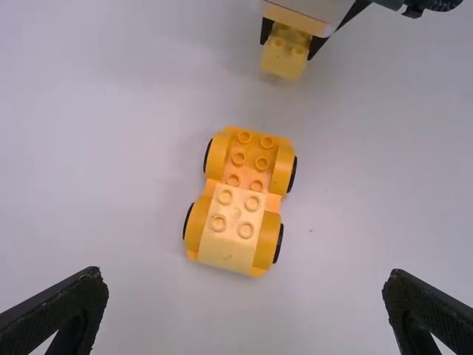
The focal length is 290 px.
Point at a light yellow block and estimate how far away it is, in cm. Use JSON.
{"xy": [229, 242], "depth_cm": 16.4}
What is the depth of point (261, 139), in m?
0.197
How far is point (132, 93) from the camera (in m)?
0.234
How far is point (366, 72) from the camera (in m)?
0.243
